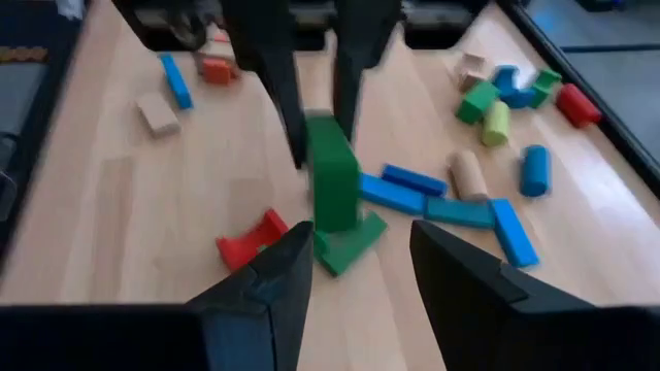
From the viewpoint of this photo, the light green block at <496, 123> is 42.4 centimeters away.
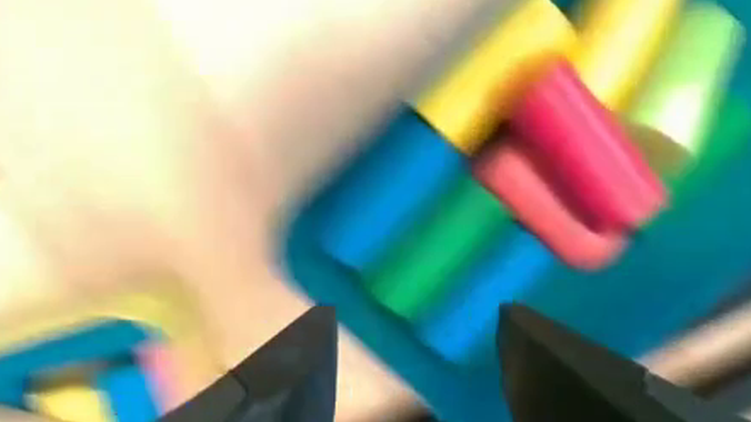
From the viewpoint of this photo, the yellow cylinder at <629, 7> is 19.9 centimeters away.
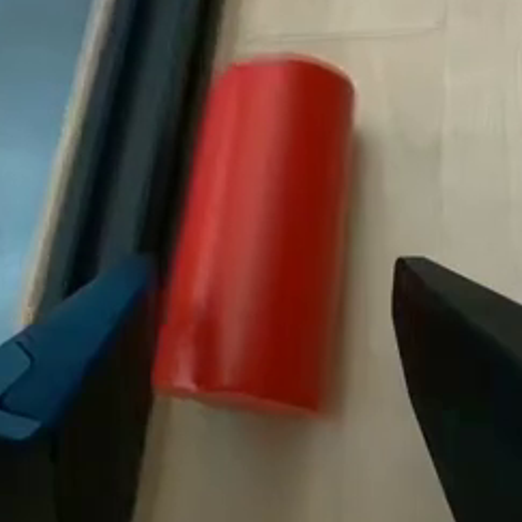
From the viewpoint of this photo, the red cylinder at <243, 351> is 11.2 centimeters away.
